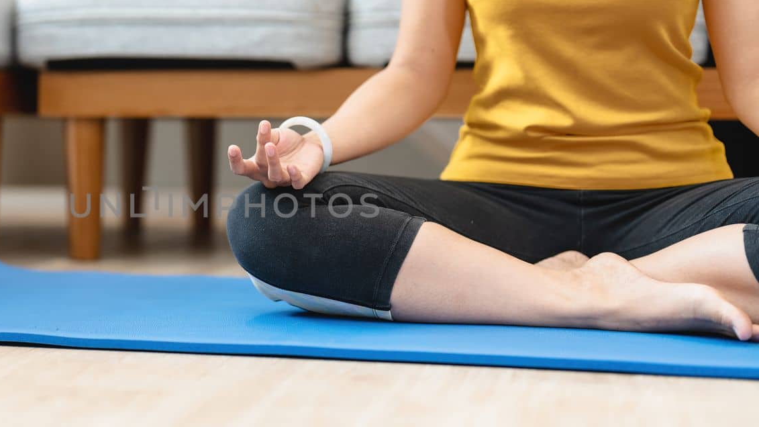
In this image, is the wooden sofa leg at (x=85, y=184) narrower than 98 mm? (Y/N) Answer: Y
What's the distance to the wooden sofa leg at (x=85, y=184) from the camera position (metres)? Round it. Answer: Approximately 2.74 m
